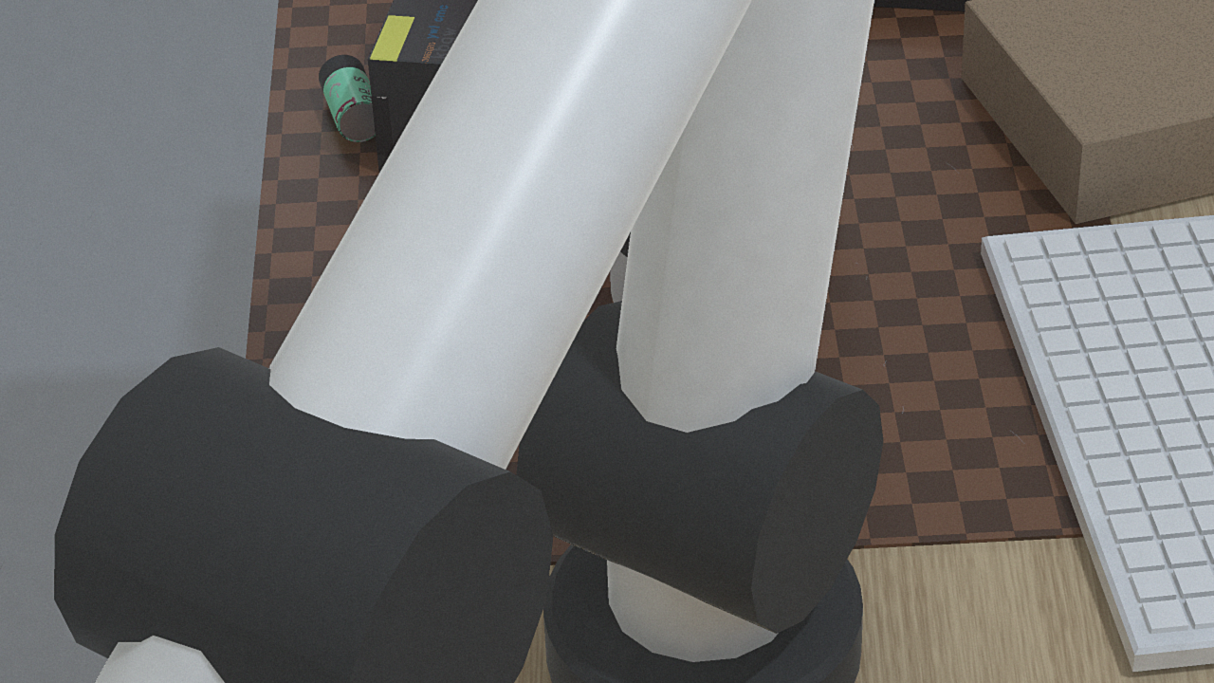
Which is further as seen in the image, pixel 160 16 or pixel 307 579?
pixel 160 16

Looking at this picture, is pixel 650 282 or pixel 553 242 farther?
pixel 650 282

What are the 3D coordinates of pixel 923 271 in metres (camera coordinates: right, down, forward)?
(0.161, -0.035, 1.432)

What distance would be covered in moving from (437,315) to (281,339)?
0.56 metres

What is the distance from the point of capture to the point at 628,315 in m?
1.11

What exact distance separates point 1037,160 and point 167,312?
1.28 m

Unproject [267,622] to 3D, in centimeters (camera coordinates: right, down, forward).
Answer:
(-9.8, 8.1, 81.1)

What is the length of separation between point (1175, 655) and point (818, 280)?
0.818ft

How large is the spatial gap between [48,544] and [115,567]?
155.3 cm

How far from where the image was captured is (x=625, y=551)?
3.723 ft

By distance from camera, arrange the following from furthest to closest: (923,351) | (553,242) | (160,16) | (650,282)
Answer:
(160,16), (923,351), (650,282), (553,242)

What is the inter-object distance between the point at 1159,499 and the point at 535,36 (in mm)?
490

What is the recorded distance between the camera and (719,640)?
1166 mm

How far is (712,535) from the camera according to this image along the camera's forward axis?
1.10m

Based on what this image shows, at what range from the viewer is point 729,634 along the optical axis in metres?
1.16

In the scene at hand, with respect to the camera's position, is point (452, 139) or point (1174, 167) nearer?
point (452, 139)

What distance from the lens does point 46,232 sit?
269.8 centimetres

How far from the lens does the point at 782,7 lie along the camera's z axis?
102.7 cm

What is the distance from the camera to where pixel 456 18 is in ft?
4.91

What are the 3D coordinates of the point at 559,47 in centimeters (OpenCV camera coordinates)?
(-1.5, -9.3, 89.2)

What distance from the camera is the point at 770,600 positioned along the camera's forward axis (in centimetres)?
111.9

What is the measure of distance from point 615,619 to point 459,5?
440 mm

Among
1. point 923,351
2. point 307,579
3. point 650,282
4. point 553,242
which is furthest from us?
point 923,351
